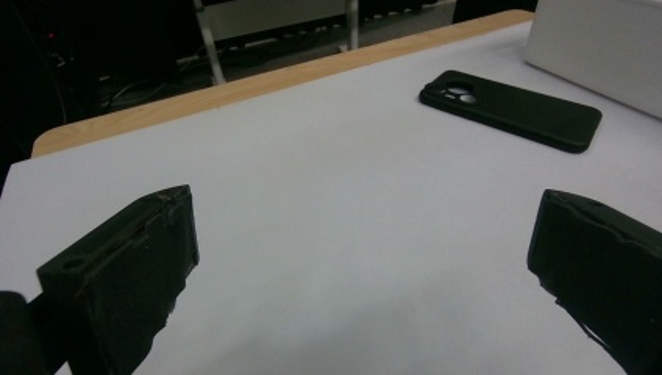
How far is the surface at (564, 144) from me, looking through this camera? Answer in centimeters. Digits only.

29.2

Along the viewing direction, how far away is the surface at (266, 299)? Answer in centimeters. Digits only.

20.5

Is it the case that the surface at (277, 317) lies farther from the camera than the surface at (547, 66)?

No.

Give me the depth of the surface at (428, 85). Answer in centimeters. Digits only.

36.5

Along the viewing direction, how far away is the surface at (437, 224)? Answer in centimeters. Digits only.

24.3

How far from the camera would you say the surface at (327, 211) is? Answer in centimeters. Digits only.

25.5

